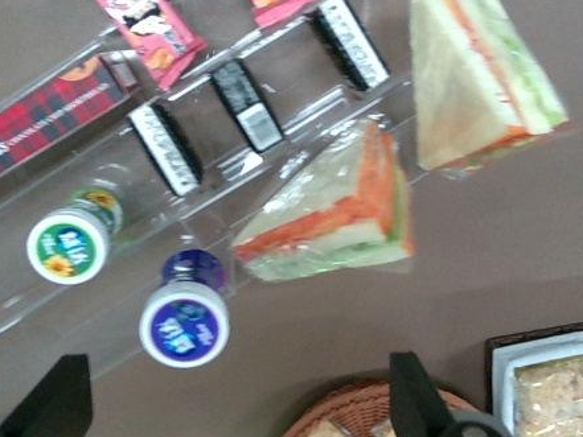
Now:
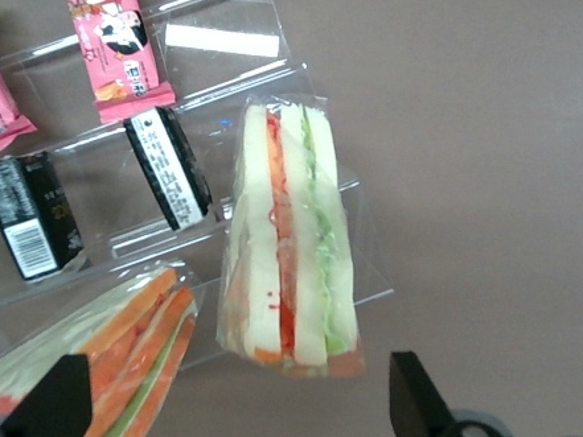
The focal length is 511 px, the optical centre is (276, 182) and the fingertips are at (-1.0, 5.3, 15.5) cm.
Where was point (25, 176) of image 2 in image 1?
[245, 71]
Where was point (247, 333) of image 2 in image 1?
[491, 121]
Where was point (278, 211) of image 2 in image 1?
[475, 43]
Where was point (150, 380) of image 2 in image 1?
[399, 190]
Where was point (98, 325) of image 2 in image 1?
[356, 158]
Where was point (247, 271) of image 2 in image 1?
[472, 85]
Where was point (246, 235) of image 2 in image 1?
[459, 63]
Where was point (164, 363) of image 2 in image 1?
[400, 180]
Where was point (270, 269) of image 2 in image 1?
[490, 79]
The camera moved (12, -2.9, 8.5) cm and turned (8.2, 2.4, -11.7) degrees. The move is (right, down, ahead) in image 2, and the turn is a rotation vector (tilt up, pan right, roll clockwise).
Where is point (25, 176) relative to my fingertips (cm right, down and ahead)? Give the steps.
Same point in image 1: (245, 71)
Lens distortion: small
Without the rotation = (245, 71) rotated by (-8.2, -2.4, 11.7) degrees = (240, 139)
Disparity in x = 240 - 25 = 215 px
Pixels from centre = 240 - 276 = -36 px
Depth = (focal length * move right - pixels from centre * move ahead) / disparity = (511 * 12 - (-36) * 8.5) / 215 = (6132 - (-306)) / 215 = 6438 / 215 = 29.9 cm
Right of the camera: about -14.9 cm
Down from the camera: about -0.4 cm
From the fingertips = (right, down, depth) - fingertips = (-14.9, -0.4, 29.9) - (-1.0, 5.3, 15.5) = (-13.9, -5.7, 14.4) cm
Between the fingers? no
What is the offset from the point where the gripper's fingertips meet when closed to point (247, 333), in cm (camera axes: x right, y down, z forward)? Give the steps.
Same point in image 1: (491, 121)
Lens distortion: small
Without the rotation = (491, 121) rotated by (-8.2, -2.4, 11.7) degrees = (467, 236)
Disparity in x = 467 - 247 = 220 px
Pixels from centre = 467 - 276 = 191 px
Depth = (focal length * move right - pixels from centre * move ahead) / disparity = (511 * 12 - 191 * 8.5) / 220 = (6132 - 1623.5) / 220 = 4508.5 / 220 = 20.5 cm
Right of the camera = (x - centre x) * depth / focal length = (247 - 276) * 20.5 / 511 = -1.2 cm
Down from the camera = (y - centre y) * depth / focal length = (333 - 182) * 20.5 / 511 = 6.1 cm
From the fingertips = (right, down, depth) - fingertips = (-1.2, 6.1, 20.5) - (-1.0, 5.3, 15.5) = (-0.2, 0.8, 5.0) cm
Between the fingers? no
